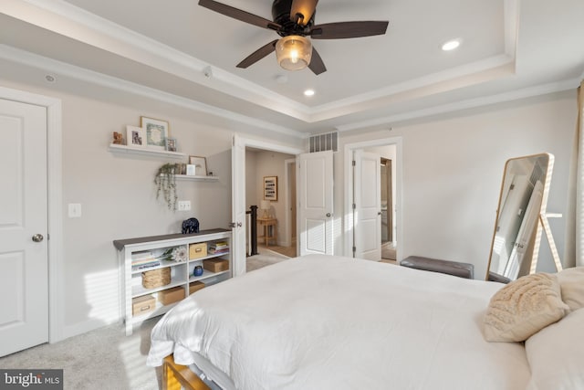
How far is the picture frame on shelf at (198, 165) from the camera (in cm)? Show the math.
Edge pixels: (198, 156), (198, 175)
Physical size: about 25.6 cm
Apparent size = 175 - 156 = 19 px
Focal length: about 260 px
Depth = focal length * physical size / apparent size = 260 * 25.6 / 19 = 350.3 cm
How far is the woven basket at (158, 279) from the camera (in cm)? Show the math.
Edge pixels: (141, 281), (171, 275)
Physical size: about 31.2 cm
Apparent size = sqrt((171 - 141)^2 + (281 - 275)^2) = 31 px
Depth = focal length * physical size / apparent size = 260 * 31.2 / 31 = 261.7 cm
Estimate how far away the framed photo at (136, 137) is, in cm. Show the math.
Edge pixels: (135, 126), (135, 146)
Physical size: about 21.4 cm
Apparent size = 146 - 126 = 20 px
Depth = focal length * physical size / apparent size = 260 * 21.4 / 20 = 278.2 cm
